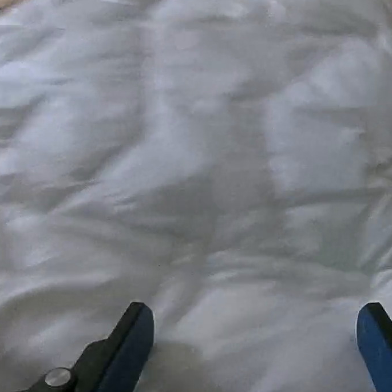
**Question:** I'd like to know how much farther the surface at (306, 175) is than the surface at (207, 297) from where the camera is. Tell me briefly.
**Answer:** Something like 2.9 cm.

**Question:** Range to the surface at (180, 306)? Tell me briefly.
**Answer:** About 13.7 cm from the camera.

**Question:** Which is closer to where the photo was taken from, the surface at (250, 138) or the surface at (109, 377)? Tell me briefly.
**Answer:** The surface at (109, 377), by the look of it.

